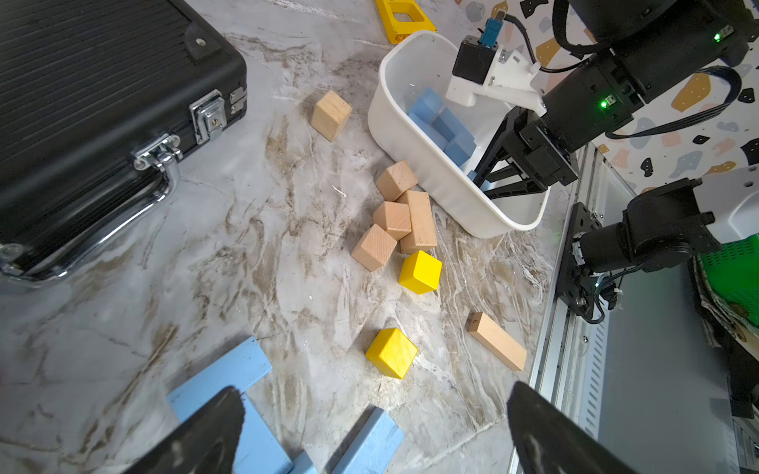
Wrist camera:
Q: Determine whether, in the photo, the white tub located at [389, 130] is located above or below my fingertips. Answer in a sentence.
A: In the photo, the white tub located at [389, 130] is above the fingertips.
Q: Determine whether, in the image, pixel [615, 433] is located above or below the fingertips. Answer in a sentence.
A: In the image, pixel [615, 433] is below the fingertips.
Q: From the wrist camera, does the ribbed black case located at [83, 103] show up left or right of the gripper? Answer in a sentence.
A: Aligning the TCP with the ribbed black case located at [83, 103] requires a shift to the left.
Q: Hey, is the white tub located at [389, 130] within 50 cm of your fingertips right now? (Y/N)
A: Y
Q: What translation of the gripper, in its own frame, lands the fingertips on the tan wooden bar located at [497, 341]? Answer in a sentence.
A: The hand-frame displacement from the fingertips to the tan wooden bar located at [497, 341] is 5.4 in right, 5.4 in down and 6.3 in forward.
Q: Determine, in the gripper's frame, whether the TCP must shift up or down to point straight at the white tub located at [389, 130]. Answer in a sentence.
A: To aim directly at the white tub located at [389, 130], the end effector must shift, in its own frame, up.
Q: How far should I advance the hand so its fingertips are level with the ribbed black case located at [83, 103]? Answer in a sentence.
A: The forward offset of the ribbed black case located at [83, 103] from the gripper's fingertips along the approach axis is 4.5 in.
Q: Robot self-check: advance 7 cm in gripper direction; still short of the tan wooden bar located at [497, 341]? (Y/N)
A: Y
